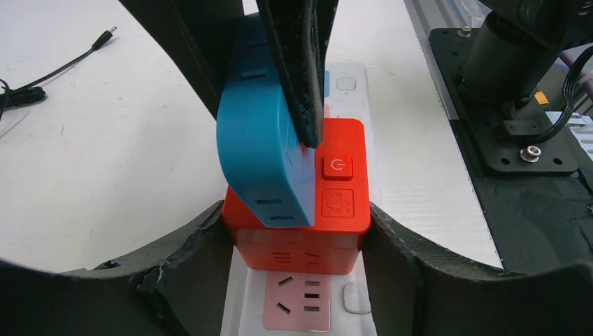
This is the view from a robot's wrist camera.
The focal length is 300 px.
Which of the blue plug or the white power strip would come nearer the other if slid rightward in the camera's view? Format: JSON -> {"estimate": "the blue plug"}
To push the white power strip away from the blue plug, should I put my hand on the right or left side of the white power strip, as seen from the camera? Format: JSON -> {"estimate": "left"}
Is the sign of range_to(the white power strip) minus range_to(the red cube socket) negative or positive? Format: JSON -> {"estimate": "positive"}
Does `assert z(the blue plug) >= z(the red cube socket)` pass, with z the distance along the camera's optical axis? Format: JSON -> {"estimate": "no"}
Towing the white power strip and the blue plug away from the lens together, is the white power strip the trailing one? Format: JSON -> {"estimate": "no"}
